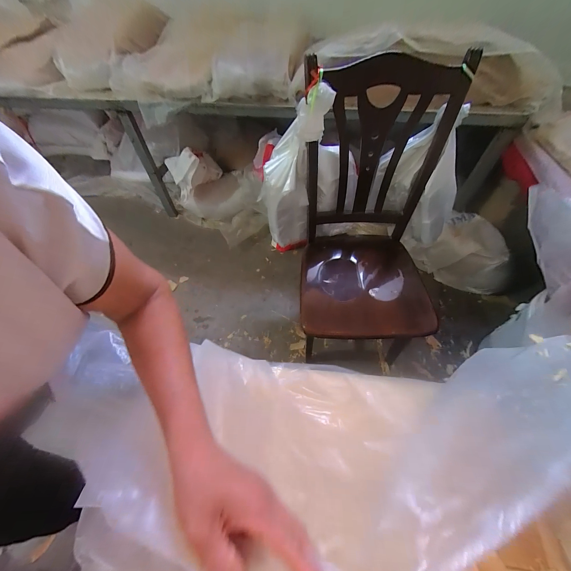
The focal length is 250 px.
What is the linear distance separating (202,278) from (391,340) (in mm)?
1050

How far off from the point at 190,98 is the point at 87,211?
46.23 inches

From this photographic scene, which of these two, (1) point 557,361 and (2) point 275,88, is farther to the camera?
(2) point 275,88

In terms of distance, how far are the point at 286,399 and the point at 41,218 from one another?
0.453 metres

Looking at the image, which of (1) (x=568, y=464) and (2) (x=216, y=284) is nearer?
(1) (x=568, y=464)

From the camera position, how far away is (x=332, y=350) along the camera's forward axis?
1.184 meters

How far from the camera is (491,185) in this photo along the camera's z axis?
1181 millimetres

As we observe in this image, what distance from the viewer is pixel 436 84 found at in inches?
23.01

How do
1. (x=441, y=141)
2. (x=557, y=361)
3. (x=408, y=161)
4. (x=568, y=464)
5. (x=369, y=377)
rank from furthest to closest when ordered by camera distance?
1. (x=408, y=161)
2. (x=441, y=141)
3. (x=369, y=377)
4. (x=557, y=361)
5. (x=568, y=464)

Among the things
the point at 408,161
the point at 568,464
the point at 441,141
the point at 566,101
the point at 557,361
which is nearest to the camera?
the point at 568,464

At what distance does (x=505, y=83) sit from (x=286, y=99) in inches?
32.83

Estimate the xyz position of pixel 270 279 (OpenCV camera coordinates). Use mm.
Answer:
(-86, -34, 1413)

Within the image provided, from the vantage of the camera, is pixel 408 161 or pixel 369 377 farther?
pixel 408 161

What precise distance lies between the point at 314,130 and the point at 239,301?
35.32 inches

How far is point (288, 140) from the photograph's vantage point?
2.475ft

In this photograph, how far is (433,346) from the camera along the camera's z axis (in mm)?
1148

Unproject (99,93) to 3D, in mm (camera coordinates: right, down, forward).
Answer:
(-916, -947, 1237)

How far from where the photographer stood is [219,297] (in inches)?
52.60

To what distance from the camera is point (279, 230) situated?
92.8cm

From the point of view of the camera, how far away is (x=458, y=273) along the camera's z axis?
127.0cm

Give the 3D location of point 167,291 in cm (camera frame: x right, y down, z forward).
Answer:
(-16.3, 0.9, 34.9)

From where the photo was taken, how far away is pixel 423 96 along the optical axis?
0.613m

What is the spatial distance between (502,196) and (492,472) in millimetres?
1338
